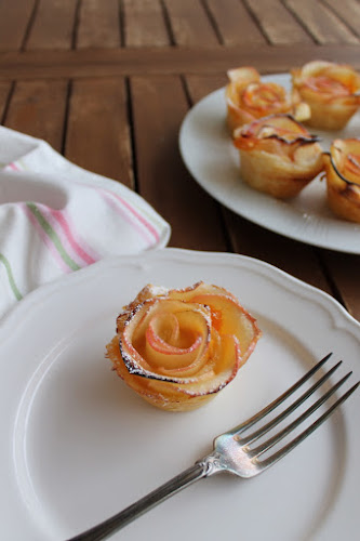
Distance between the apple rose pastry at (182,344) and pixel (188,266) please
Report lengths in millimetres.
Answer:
77 mm.
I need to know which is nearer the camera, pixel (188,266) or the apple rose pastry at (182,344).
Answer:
The apple rose pastry at (182,344).
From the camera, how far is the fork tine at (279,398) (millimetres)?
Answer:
391 mm.
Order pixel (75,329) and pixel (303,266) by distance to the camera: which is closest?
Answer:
Pixel (75,329).
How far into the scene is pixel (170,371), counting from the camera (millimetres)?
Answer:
374 mm.
